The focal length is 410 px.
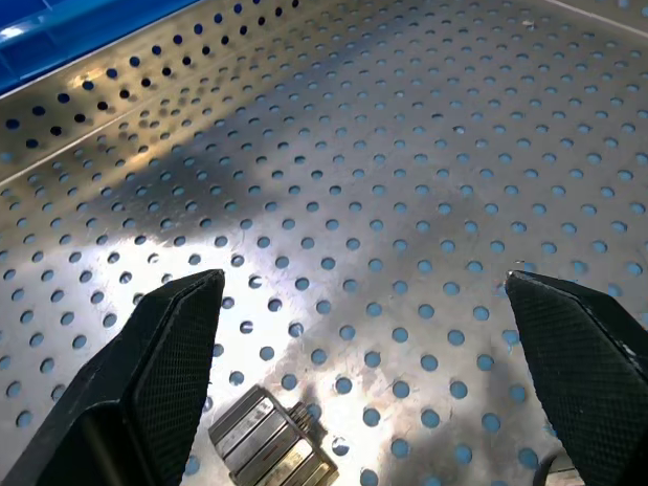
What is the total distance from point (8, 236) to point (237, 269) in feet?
0.41

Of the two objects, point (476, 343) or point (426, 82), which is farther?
point (426, 82)

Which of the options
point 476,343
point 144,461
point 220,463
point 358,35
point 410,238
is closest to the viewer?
point 144,461

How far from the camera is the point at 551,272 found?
17.9 centimetres

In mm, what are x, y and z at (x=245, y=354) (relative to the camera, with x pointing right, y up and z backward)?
(-33, -46, -170)

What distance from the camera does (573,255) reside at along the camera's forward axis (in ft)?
0.60

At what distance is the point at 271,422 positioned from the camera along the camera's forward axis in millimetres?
145

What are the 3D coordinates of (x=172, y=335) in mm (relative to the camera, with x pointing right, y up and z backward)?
(-26, -16, -71)

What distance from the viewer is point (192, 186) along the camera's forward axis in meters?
0.22

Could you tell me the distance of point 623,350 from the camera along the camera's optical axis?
6.6cm

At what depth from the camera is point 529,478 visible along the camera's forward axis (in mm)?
140

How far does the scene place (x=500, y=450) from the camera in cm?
14.4

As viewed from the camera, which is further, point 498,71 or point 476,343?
point 498,71

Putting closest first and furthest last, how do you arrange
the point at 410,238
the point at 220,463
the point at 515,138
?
1. the point at 220,463
2. the point at 410,238
3. the point at 515,138

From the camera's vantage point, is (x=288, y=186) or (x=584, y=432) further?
(x=288, y=186)

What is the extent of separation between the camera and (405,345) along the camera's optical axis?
0.548 ft

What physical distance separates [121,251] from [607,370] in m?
0.20

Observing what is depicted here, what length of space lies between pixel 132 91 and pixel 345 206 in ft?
0.51

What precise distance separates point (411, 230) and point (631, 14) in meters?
0.20

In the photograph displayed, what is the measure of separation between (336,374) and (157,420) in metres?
0.11

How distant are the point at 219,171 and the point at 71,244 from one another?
8.3 cm

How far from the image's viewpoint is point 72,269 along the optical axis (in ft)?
0.65

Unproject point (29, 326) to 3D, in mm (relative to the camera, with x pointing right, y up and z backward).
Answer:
(-133, -38, -182)
